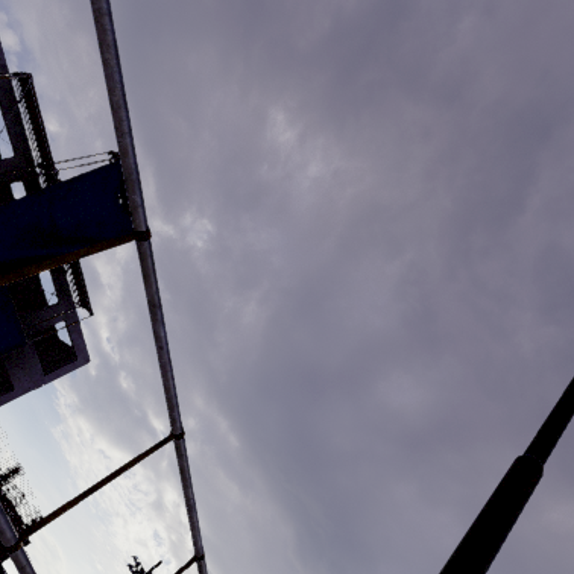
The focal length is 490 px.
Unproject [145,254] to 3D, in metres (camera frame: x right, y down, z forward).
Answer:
(-0.33, -0.07, 1.14)

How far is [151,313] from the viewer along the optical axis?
121cm

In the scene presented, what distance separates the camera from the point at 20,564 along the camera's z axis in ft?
3.51

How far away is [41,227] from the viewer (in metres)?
24.2

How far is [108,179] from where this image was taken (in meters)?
26.4

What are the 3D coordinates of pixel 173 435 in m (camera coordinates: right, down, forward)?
(-0.34, 0.45, 1.38)

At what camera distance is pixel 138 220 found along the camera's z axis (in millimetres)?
1104

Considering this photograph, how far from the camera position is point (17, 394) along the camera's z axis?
89.4 feet

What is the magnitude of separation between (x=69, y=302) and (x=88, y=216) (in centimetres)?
578

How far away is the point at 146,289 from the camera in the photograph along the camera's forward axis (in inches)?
46.4

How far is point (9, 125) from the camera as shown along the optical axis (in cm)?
2403

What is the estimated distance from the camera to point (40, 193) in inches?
934

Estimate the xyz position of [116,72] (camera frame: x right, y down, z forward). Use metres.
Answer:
(-0.33, -0.39, 0.99)
